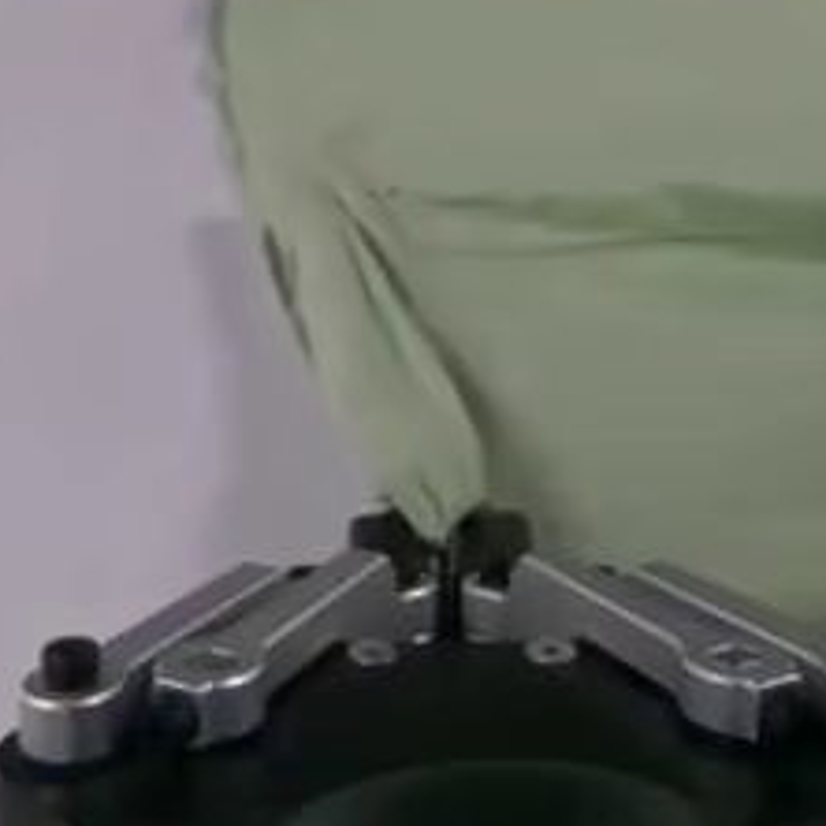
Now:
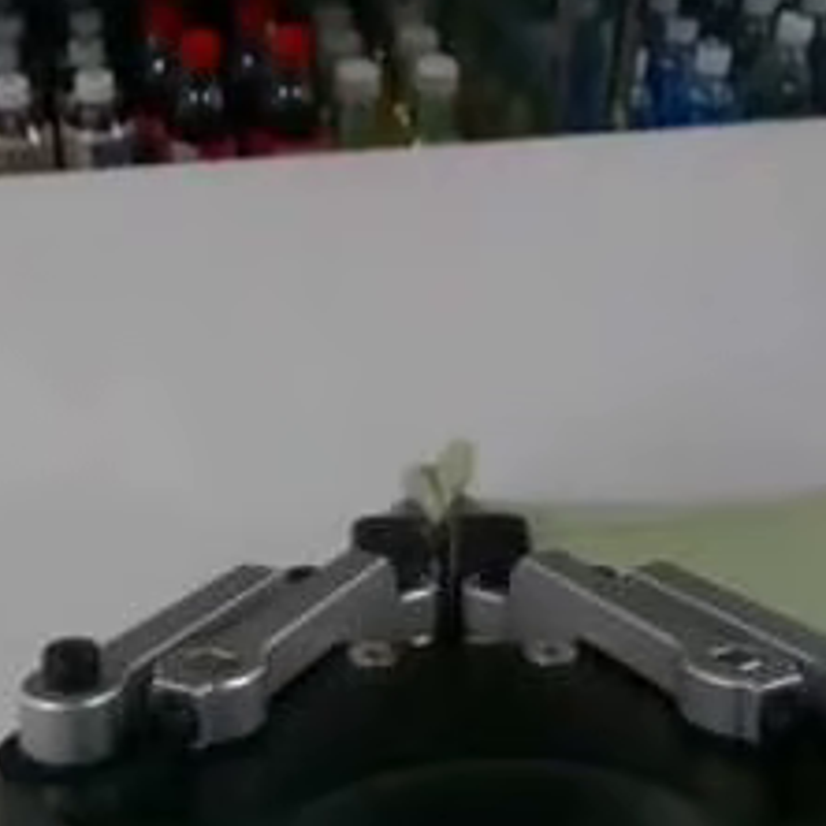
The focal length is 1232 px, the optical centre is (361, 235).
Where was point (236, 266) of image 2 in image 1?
out of view
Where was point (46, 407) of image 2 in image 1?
out of view
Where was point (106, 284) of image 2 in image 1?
out of view
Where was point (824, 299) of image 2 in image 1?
out of view
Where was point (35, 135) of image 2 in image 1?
out of view
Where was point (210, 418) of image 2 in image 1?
out of view
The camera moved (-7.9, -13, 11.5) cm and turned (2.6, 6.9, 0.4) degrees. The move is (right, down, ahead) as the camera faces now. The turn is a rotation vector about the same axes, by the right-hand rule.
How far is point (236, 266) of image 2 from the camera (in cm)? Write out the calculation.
In image 1: out of view, so can't triangulate
Depth by eye ≈ 39.8 cm
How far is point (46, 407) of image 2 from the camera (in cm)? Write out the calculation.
In image 1: out of view, so can't triangulate
Depth by eye ≈ 33.8 cm
